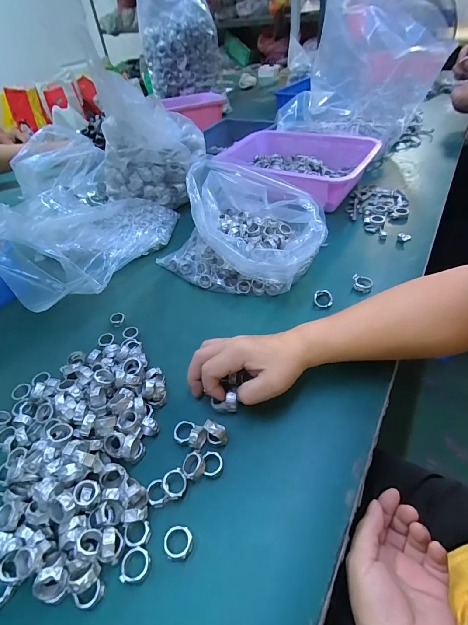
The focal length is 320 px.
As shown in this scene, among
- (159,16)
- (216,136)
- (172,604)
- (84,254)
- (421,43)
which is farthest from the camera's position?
(159,16)

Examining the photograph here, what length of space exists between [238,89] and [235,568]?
5.117 feet

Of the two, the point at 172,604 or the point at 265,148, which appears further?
the point at 265,148

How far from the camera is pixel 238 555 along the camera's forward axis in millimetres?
261

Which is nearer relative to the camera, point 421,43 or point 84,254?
point 84,254

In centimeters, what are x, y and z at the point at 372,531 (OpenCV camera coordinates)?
(11.8, 18.6, 28.1)

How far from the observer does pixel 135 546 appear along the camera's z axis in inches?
10.41

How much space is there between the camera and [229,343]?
34.4 centimetres

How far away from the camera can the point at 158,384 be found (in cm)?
35.6

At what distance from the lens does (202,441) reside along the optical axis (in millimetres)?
324

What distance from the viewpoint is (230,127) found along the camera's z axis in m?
0.892

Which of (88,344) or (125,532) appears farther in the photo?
(88,344)

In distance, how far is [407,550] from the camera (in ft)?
0.974

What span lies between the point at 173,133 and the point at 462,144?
66.4cm

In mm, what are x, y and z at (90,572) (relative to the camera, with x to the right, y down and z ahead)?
(-110, 198, 248)

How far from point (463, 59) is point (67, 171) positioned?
98.5cm

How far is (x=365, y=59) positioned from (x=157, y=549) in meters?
1.057

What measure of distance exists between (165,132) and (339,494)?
59.4cm

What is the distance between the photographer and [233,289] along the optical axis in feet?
1.598

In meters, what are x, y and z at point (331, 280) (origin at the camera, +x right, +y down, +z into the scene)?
(0.148, -0.049, 0.496)

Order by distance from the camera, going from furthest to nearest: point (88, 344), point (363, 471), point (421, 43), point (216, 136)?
point (216, 136)
point (421, 43)
point (88, 344)
point (363, 471)

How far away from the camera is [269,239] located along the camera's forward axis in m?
0.481

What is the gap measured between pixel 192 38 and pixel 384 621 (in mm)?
1397
